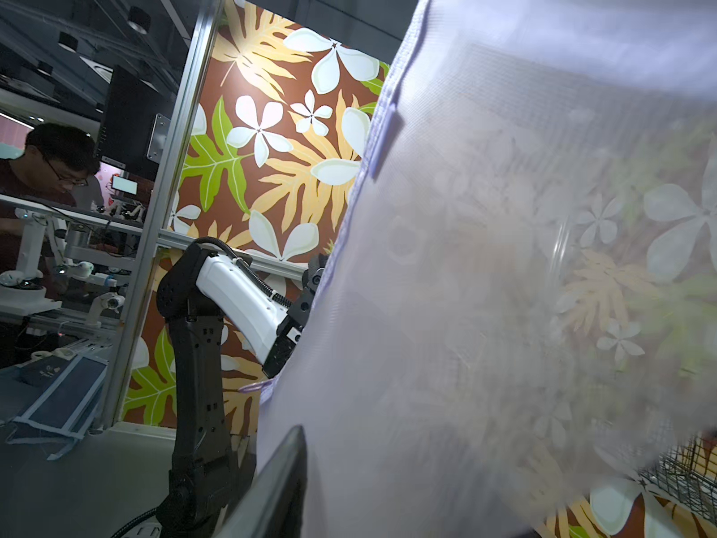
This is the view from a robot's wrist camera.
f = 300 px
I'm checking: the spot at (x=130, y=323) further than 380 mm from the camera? yes
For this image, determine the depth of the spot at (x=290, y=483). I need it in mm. 71 mm.
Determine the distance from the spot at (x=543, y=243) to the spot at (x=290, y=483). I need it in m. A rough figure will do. That's roughly 0.08 m.
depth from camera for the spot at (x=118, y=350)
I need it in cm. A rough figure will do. Its depth is about 65 cm.
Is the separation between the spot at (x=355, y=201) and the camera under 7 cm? no
